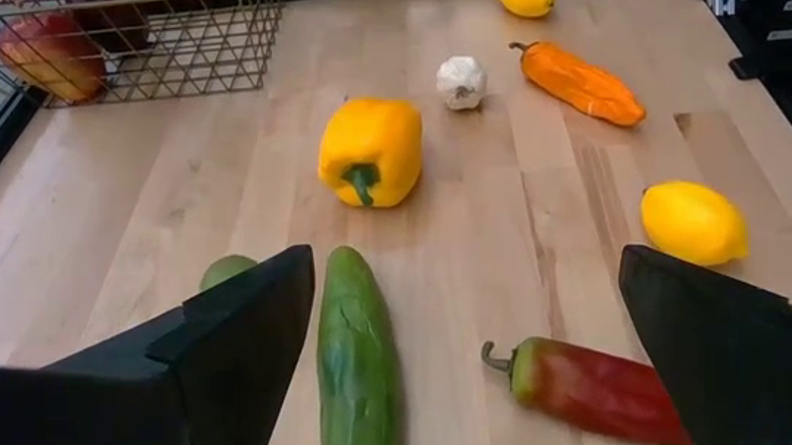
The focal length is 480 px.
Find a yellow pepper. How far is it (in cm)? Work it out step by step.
Location: (371, 143)
Endpoints: (366, 206), (375, 99)
Apparent span = √((375 - 366)² + (206 - 99)²) = 107 px
Real span ≈ 7.9 cm
Depth = focal length · real span / apparent span = 480 · 7.9 / 107 = 35.4 cm
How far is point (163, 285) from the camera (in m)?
0.35
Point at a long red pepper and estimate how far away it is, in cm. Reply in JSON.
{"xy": [592, 388], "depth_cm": 25.3}
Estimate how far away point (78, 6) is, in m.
0.45
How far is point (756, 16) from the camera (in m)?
0.61
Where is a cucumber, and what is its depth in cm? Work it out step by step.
Location: (357, 357)
Endpoints: (318, 349), (396, 349)
Apparent span = 396 - 318 = 78 px
Real span ≈ 4.6 cm
Depth = focal length · real span / apparent span = 480 · 4.6 / 78 = 28.3 cm
